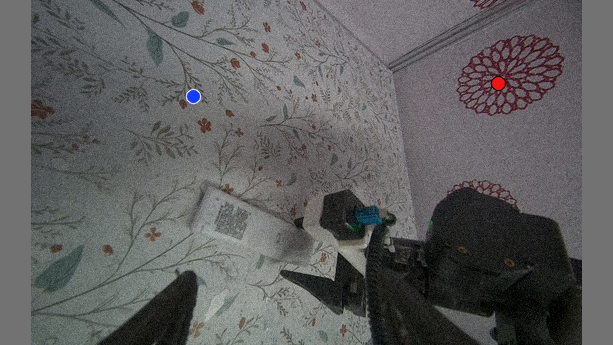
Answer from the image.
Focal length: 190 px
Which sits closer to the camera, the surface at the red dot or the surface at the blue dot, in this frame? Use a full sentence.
Of the surface at the blue dot and the surface at the red dot, the one nearer the lens is the surface at the blue dot.
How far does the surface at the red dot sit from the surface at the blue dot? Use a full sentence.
Between the surface at the blue dot and the surface at the red dot, the distance is 827 millimeters.
